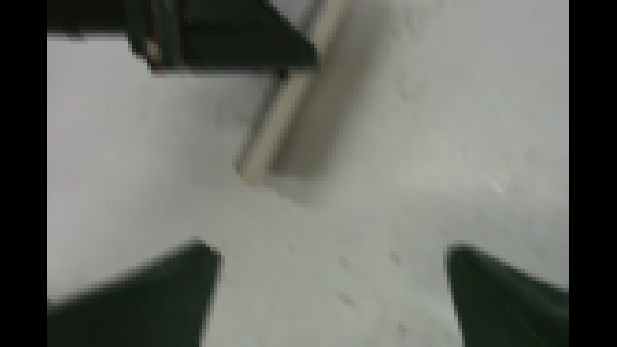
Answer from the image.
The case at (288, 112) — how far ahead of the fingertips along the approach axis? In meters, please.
0.115 m.

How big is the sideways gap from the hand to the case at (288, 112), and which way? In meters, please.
Left by 0.027 m.

